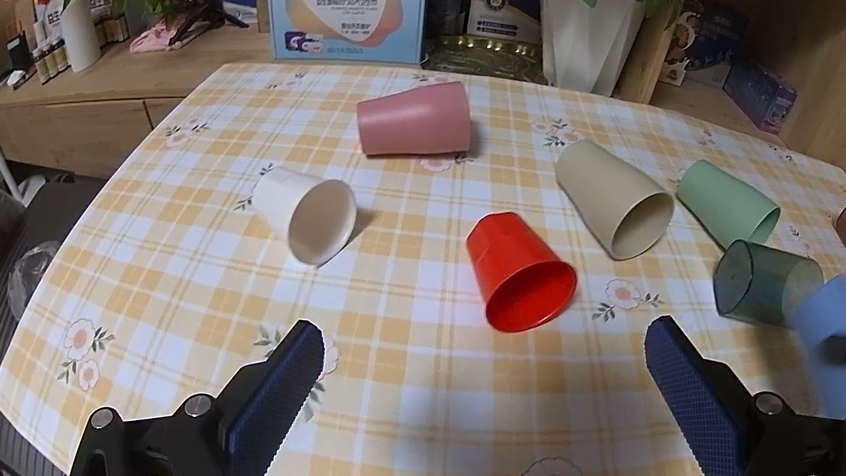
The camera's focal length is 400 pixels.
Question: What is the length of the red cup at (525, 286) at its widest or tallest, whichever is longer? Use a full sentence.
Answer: Along its longest axis, the red cup at (525, 286) measures 8.4 cm.

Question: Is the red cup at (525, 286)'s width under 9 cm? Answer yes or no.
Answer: yes

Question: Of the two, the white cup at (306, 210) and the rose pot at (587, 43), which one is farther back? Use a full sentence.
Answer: Seen from the camera, of the white cup at (306, 210) and the rose pot at (587, 43) the further one is the rose pot.

